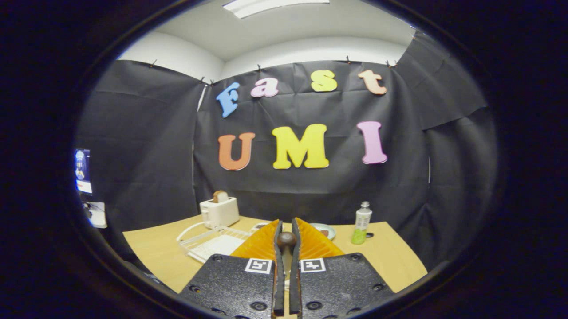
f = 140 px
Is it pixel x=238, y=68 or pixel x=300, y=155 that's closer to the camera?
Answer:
pixel x=300, y=155
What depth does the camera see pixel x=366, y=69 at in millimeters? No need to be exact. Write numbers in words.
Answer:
seven hundred forty-seven millimetres
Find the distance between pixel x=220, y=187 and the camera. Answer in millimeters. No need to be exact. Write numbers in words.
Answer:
nine hundred eighty-four millimetres
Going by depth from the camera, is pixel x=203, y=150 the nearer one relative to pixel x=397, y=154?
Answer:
nope
